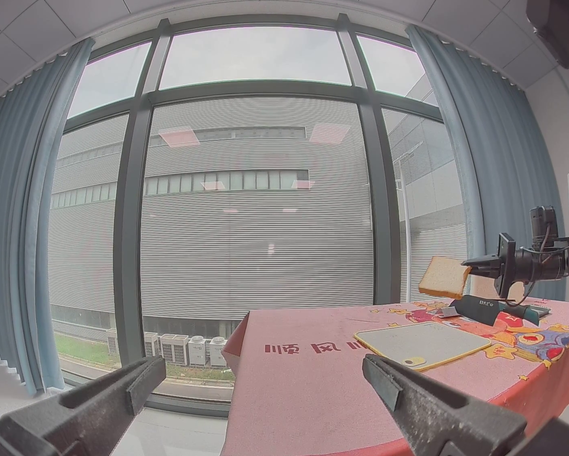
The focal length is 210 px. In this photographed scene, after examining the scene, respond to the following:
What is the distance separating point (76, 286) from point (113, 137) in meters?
1.044

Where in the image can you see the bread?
(445, 277)

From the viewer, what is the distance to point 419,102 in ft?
4.443

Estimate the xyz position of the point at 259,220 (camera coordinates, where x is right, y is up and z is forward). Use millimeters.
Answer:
(-139, 45, 1176)

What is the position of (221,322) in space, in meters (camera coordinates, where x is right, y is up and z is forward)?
(-0.350, -0.534, 1.076)

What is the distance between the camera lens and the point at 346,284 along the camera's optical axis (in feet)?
3.850

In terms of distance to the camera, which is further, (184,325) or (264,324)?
(184,325)

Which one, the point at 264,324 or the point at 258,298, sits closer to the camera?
the point at 264,324

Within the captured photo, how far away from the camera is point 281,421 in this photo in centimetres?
16.7

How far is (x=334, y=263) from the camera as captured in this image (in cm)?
118.4

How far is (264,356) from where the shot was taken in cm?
33.1

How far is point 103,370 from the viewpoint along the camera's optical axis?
34.59 inches

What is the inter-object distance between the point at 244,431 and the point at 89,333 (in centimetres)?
152.8

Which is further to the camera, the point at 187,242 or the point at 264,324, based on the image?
the point at 187,242

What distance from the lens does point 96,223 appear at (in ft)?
3.362

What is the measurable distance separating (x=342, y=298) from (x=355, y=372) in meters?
0.933

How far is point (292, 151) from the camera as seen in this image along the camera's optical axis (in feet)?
4.113

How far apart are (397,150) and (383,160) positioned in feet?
0.860
